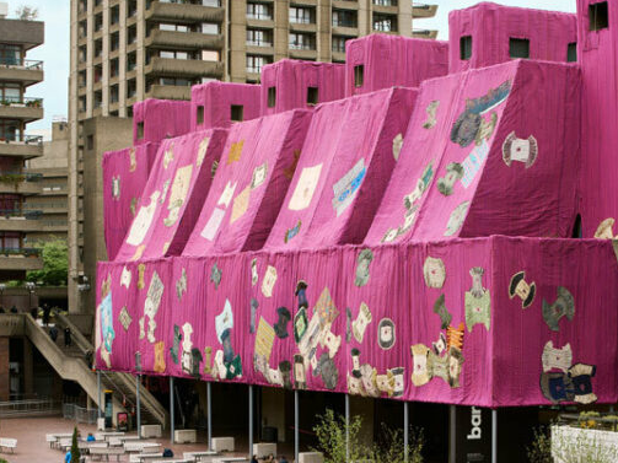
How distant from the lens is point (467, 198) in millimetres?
52842

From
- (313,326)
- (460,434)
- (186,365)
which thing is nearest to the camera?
(460,434)

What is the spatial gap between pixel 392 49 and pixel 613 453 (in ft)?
100

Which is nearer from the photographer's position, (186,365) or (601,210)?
(601,210)

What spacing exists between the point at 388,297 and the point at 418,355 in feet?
9.79

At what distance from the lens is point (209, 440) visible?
219 feet

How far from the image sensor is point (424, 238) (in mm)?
54011

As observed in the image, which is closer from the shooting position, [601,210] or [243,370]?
[601,210]

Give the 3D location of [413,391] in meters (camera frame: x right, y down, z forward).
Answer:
(4.00, 6.12, 53.17)

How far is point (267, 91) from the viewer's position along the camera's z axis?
7471cm

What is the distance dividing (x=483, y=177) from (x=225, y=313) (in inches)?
777

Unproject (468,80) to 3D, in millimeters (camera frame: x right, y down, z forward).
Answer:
(6396, -6057, 55470)

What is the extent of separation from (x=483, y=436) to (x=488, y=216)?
8.28m

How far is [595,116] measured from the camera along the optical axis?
177ft

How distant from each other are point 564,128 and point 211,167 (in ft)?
87.5

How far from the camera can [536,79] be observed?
176ft

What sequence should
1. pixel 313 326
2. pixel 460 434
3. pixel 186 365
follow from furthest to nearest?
pixel 186 365 > pixel 313 326 > pixel 460 434

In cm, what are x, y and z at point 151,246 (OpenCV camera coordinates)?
(-881, 83, 7841)

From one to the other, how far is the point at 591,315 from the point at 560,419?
9.26 meters

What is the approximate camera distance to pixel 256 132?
236ft

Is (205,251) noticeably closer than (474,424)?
No

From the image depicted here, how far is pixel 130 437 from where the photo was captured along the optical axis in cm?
7327

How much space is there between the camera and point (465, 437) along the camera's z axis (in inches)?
2013
